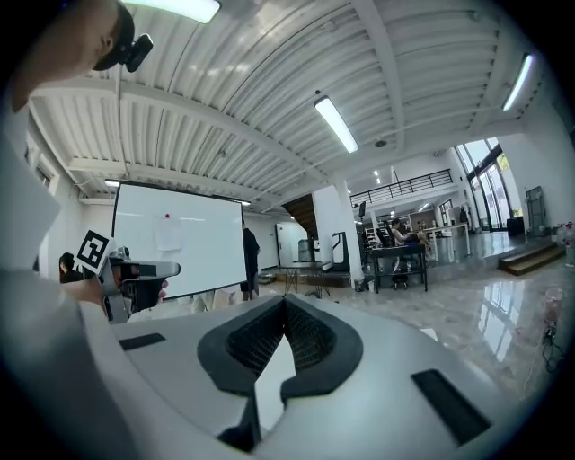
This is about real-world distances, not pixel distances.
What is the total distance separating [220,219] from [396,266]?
3.18 m

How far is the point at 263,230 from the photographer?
5.41 metres

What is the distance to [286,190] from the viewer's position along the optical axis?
170.30 inches

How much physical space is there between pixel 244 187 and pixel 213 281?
9.798 feet

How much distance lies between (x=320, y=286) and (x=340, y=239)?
1.40 meters

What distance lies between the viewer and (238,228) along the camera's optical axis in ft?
4.88

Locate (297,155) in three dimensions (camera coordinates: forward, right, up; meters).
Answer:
(2.586, 0.275, 1.456)

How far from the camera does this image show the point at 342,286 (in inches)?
121.39

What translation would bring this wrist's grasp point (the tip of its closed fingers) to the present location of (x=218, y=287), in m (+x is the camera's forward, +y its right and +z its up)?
(1.071, -0.626, -0.527)

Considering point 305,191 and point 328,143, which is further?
point 305,191

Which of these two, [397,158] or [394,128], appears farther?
[397,158]

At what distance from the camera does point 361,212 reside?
11.344 ft

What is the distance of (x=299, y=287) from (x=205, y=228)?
10.325 feet

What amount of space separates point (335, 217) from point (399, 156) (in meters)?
2.52

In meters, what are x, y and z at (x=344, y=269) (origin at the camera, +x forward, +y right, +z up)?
(3.396, 1.620, -1.158)

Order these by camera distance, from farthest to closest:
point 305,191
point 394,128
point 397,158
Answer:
point 305,191 → point 397,158 → point 394,128

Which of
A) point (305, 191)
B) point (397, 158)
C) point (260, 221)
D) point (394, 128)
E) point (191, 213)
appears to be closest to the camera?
point (191, 213)

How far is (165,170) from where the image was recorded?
2163 mm

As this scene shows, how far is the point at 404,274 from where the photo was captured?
1.99m

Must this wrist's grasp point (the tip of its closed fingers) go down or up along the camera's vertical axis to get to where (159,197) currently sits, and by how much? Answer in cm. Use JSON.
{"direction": "up", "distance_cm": 30.0}

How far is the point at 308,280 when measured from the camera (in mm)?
3789

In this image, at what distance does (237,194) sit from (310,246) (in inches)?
122.00

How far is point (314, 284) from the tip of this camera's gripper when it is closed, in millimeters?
3971

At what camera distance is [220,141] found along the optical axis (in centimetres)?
190.3

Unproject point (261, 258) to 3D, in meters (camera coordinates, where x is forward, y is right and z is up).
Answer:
(5.156, -0.872, -1.213)

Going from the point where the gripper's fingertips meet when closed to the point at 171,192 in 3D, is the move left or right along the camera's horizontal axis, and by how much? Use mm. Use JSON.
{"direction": "left", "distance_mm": 974}

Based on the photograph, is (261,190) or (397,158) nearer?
(397,158)
